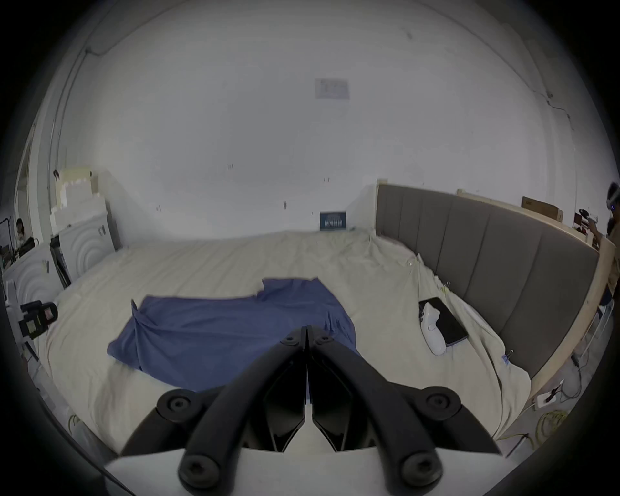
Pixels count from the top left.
> Nearer to camera: the point at (401, 358), or the point at (246, 219)?
The point at (401, 358), I think.
> Nearer to camera: the point at (388, 118), or the point at (199, 255)?
The point at (199, 255), I think.
> Nearer to camera: the point at (273, 208), or the point at (454, 308)?
The point at (454, 308), I think.
> Kindly provide the distance between the point at (246, 219) and the point at (454, 308). [centimeters]
117.7 cm
> How far from the camera would you say the point at (180, 377) is, in centimeters?
25.8 cm from the camera.
